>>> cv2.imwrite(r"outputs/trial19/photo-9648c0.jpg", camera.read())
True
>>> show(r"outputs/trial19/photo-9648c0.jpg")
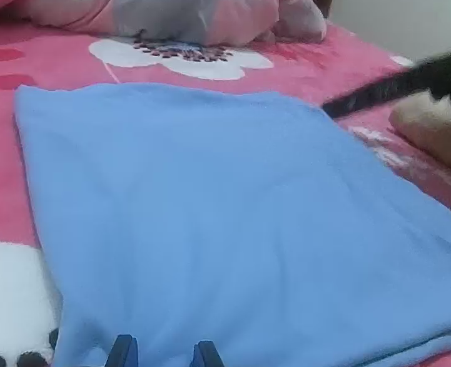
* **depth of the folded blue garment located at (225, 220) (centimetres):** 23.6
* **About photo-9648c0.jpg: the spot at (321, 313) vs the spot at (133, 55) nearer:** spot at (321, 313)
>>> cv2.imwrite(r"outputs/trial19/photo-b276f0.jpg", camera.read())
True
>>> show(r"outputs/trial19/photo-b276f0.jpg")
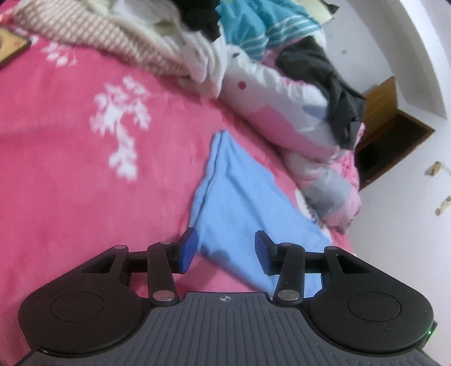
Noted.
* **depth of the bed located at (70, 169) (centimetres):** 10.9
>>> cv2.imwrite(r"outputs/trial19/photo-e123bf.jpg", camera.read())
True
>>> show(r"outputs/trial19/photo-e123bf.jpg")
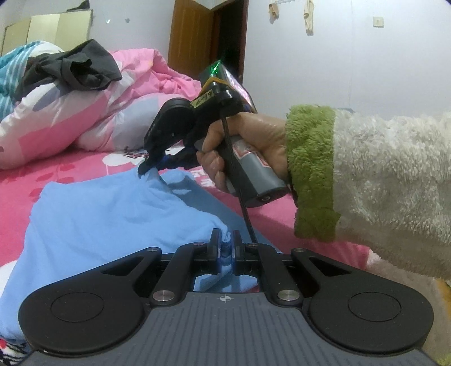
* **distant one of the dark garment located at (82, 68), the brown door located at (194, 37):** brown door
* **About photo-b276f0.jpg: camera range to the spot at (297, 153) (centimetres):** 58.3
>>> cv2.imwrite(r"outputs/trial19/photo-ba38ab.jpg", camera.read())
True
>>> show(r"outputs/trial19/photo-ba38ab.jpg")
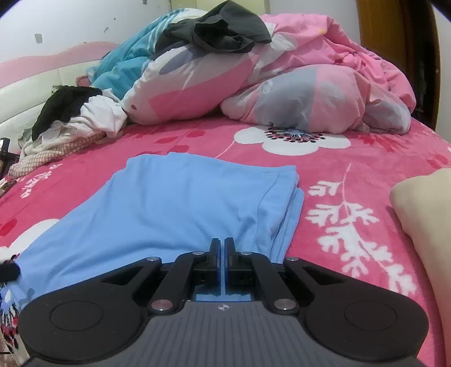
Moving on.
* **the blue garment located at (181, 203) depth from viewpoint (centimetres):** 20.9
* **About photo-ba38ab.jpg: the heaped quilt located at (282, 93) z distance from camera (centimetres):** 39.6
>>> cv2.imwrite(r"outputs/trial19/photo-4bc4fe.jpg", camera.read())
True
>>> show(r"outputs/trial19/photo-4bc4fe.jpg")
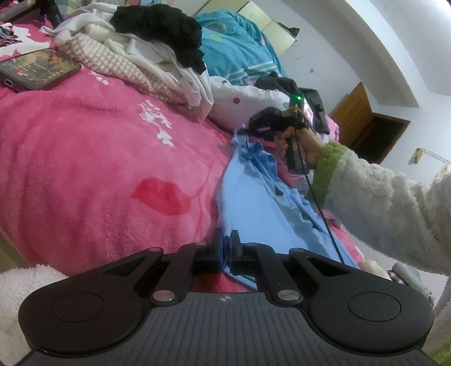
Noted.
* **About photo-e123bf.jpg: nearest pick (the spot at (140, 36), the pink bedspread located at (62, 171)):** pink bedspread located at (62, 171)
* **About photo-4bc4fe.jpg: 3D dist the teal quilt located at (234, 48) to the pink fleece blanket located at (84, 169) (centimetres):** 72.9
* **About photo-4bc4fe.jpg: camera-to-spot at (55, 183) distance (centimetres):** 10.2
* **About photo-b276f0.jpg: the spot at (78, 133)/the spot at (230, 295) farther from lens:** spot at (78, 133)
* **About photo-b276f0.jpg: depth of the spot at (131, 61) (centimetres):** 25.2
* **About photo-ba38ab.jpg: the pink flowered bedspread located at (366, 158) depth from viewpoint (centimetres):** 29.9
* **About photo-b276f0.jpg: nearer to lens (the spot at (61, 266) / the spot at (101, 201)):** spot at (61, 266)
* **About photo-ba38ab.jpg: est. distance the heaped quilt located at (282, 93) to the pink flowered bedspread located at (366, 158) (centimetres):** 21.4
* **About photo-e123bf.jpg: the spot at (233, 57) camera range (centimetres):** 215.1
